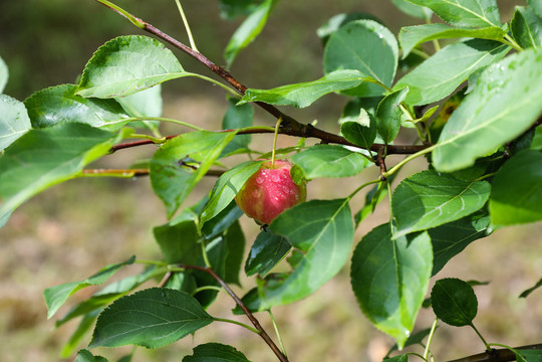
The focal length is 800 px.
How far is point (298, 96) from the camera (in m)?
0.39
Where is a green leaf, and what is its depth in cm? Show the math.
Position in the image: (307, 89)
Edge pixels: (238, 104), (371, 77)
Apparent size = √((371 - 238)² + (104 - 77)²) = 136 px
True size ≈ 6.6 cm
Depth = focal length × true size / apparent size = 800 × 6.6 / 136 = 38.8 cm
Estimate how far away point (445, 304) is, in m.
0.45
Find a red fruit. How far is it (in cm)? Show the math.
Position in the image: (270, 192)
Edge pixels: (241, 209), (291, 178)
Apparent size = √((291 - 241)² + (209 - 178)²) = 59 px
True size ≈ 3.1 cm
Depth = focal length × true size / apparent size = 800 × 3.1 / 59 = 42.0 cm
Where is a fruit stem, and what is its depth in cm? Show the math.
Position in the image: (275, 142)
Edge pixels: (272, 167), (279, 117)
Apparent size = √((279 - 272)² + (167 - 117)²) = 50 px
True size ≈ 2.5 cm
Depth = focal length × true size / apparent size = 800 × 2.5 / 50 = 40.0 cm
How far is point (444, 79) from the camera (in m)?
0.41
